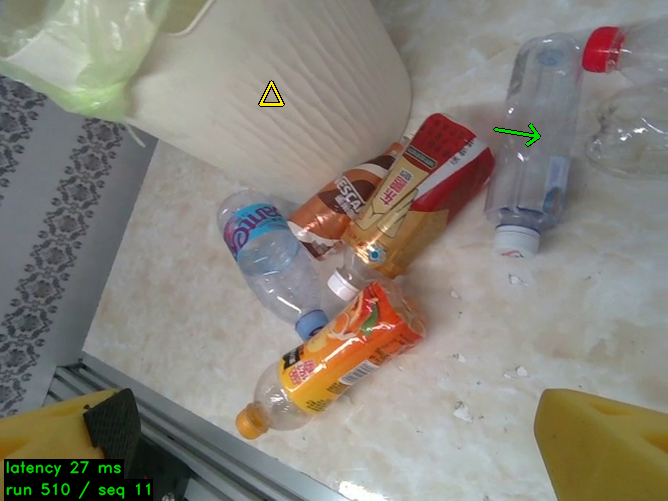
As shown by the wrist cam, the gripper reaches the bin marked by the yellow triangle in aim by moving up.
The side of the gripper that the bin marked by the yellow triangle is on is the left.
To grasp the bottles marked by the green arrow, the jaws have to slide right.
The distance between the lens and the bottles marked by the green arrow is 313 millimetres.
